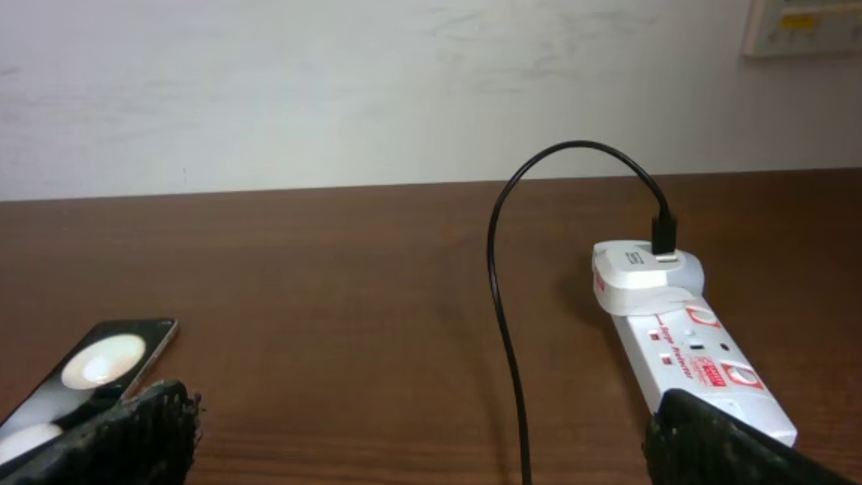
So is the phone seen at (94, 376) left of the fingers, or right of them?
left
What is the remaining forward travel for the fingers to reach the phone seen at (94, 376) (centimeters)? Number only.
19.9
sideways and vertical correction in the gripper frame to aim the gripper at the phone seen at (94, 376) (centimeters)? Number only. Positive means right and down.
(-24.2, 16.9)
